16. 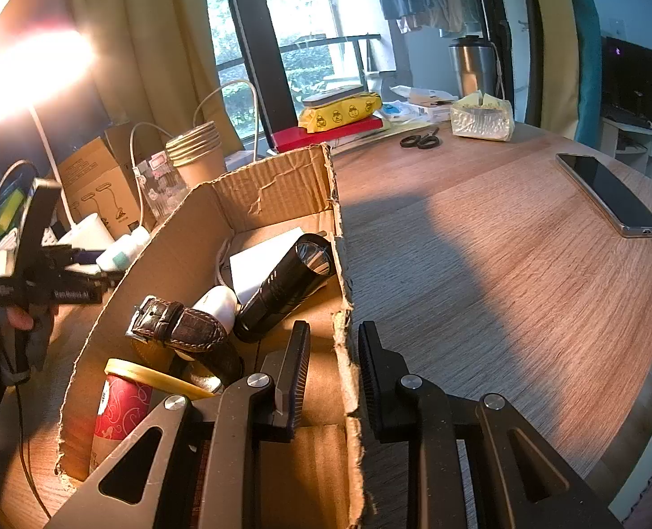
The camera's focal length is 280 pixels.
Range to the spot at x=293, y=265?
11.3 cm
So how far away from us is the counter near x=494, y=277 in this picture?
15.6 cm
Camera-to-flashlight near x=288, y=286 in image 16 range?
11.8 cm
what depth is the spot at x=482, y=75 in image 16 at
34.9 cm
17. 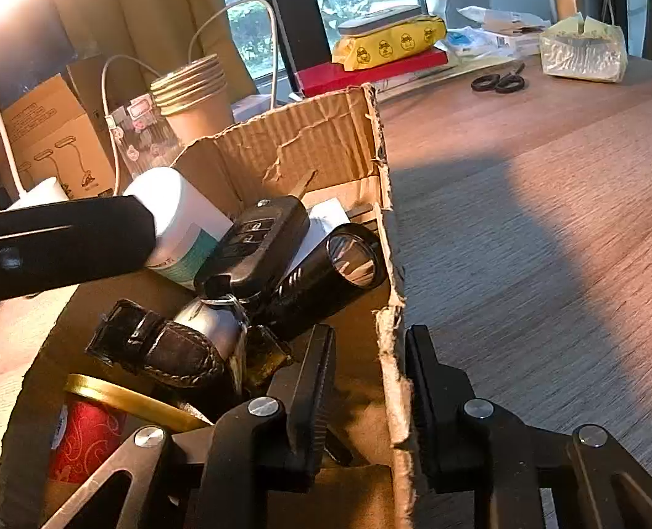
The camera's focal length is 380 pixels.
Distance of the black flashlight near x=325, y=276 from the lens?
11.8 cm
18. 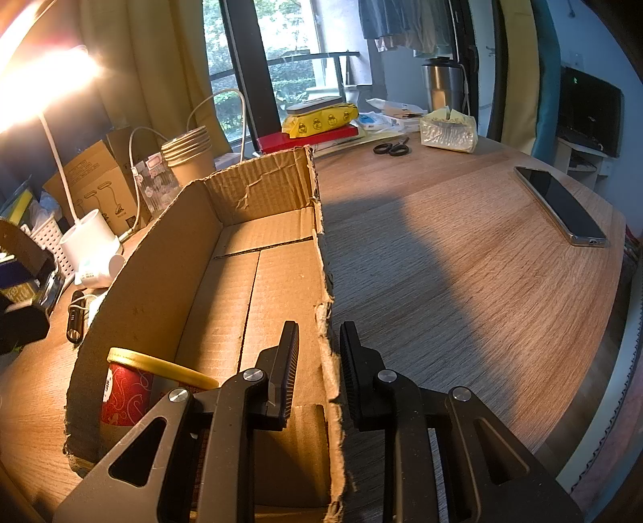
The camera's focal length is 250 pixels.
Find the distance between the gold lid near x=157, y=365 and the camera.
7.6 cm
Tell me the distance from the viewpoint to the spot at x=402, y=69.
166.7 cm
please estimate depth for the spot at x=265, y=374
8.1 cm
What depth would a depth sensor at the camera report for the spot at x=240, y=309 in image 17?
13.7 cm
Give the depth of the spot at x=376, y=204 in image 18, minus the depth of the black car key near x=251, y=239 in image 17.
8.9 cm
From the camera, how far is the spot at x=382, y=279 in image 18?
17.3 cm
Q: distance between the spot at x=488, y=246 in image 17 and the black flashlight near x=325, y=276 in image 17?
10.4 cm
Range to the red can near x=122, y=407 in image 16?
7.1 cm
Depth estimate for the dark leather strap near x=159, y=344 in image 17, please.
10.7 cm
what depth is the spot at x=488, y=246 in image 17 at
18.1 cm
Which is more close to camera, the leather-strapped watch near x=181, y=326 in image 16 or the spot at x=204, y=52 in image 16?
the leather-strapped watch near x=181, y=326 in image 16
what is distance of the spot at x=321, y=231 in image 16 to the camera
23.0 cm
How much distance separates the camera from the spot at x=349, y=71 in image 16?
194.3 cm
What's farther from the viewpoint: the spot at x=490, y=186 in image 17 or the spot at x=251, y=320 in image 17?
the spot at x=490, y=186 in image 17
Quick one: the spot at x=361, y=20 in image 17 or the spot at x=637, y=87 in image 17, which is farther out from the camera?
the spot at x=361, y=20 in image 17
